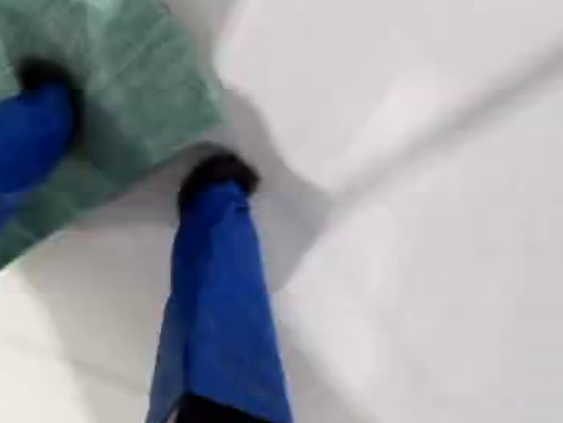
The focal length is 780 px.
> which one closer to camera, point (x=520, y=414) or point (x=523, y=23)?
point (x=523, y=23)
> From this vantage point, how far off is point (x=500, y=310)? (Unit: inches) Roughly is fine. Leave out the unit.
9
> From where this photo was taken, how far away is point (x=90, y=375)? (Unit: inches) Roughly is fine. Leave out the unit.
10
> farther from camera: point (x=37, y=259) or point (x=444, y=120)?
point (x=37, y=259)
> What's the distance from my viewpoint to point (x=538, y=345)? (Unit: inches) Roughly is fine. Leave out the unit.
9
